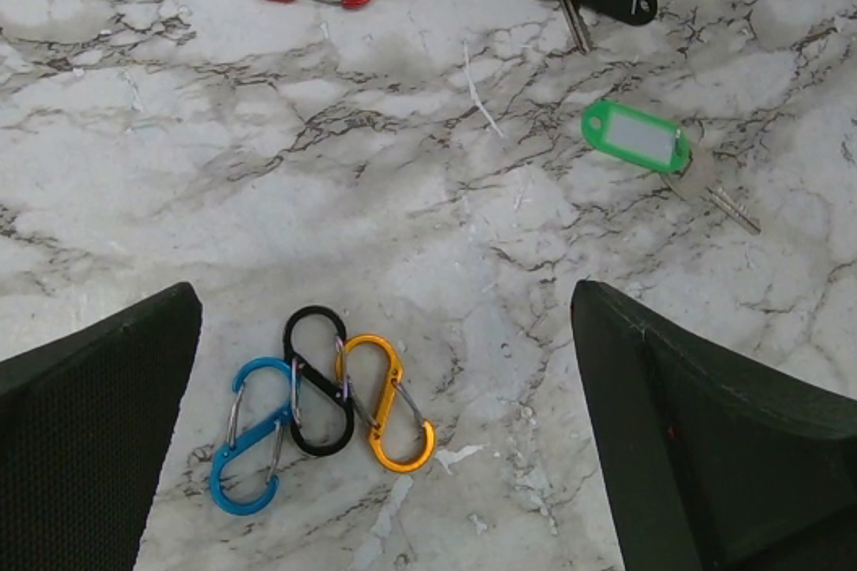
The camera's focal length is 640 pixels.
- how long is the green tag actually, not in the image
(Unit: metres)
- 0.050 meters.
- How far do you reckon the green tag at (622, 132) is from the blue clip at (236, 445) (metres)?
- 0.192 meters.
